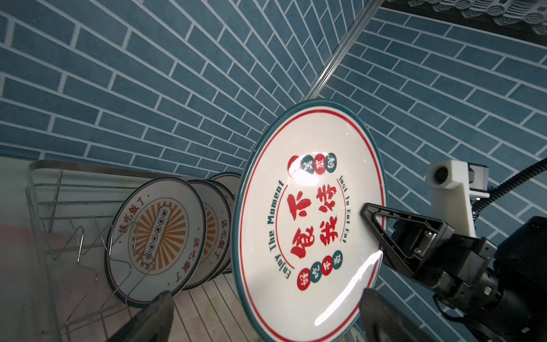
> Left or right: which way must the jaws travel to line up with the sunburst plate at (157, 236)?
left
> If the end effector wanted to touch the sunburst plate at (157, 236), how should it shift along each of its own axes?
17.1 cm left, 11.5 cm down and 18.1 cm forward
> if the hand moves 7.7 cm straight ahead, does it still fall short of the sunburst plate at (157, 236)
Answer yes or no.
Yes
